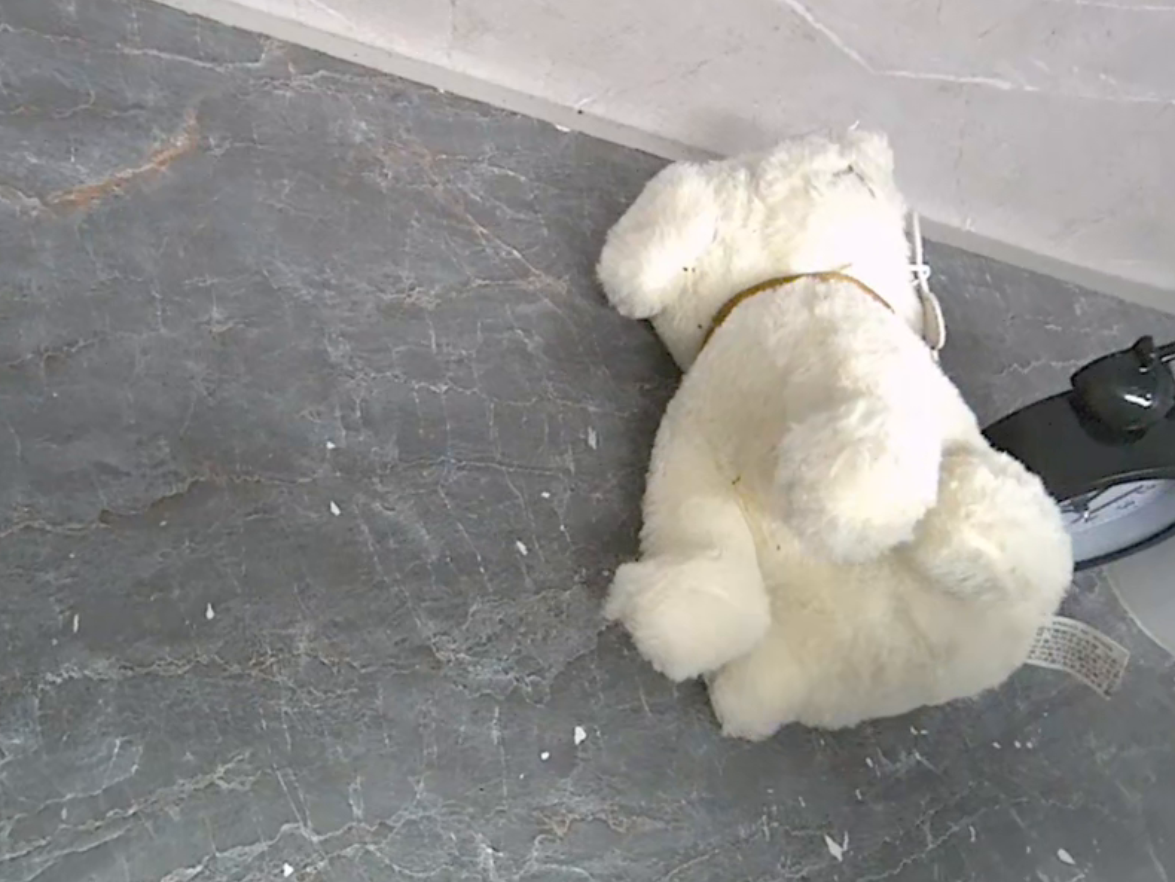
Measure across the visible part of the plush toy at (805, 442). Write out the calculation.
Actual span ≈ 21.6 cm
Opposite edges: (739, 156), (870, 720)
Span in pixels = √((870 − 739)² + (720 − 156)²) = 579 px
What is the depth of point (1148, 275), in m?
0.72
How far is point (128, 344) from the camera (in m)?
0.35
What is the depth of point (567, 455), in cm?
41.1
